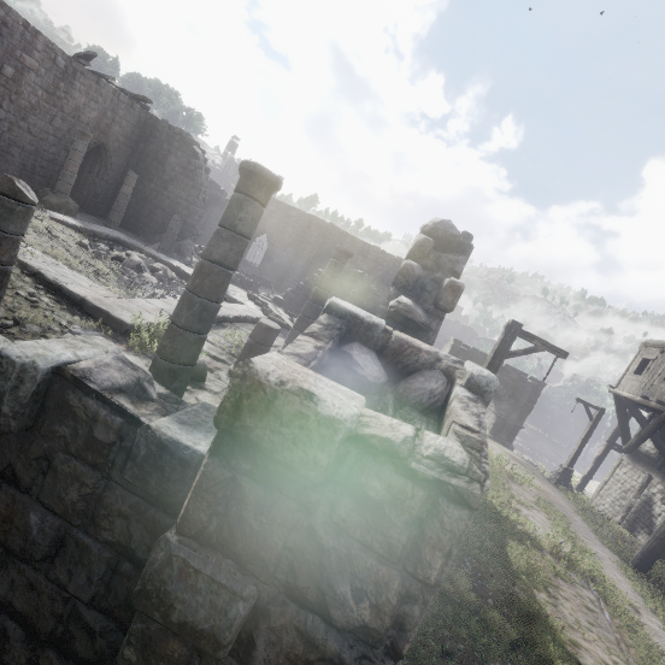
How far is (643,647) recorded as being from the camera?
711 centimetres

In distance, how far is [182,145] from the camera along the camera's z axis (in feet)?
77.3

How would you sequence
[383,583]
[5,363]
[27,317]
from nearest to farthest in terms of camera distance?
[383,583] → [5,363] → [27,317]

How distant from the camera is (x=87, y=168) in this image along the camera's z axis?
899 inches

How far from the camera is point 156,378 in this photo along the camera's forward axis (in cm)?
555

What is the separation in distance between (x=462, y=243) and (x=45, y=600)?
18.7ft

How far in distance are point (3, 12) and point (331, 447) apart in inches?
874

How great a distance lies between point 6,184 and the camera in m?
5.87

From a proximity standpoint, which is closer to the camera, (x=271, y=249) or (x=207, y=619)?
(x=207, y=619)

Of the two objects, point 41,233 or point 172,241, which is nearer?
point 41,233

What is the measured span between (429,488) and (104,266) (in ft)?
46.0

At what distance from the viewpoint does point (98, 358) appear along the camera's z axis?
111 inches

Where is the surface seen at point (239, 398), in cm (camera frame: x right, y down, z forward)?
(-47, 33, 197)

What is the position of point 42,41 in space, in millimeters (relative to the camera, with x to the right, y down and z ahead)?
(-12536, -12648, 16999)

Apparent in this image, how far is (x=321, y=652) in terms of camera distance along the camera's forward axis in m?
1.99

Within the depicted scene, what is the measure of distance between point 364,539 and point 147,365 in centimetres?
679

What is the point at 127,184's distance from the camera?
2107cm

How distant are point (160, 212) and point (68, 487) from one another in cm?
2453

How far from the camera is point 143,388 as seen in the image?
9.21 ft

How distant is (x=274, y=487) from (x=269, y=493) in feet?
0.14

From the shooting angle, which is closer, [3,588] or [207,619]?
[207,619]

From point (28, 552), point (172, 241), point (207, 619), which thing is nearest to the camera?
point (207, 619)

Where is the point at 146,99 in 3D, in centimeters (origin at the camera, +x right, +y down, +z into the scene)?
(-1070, -1349, 2245)
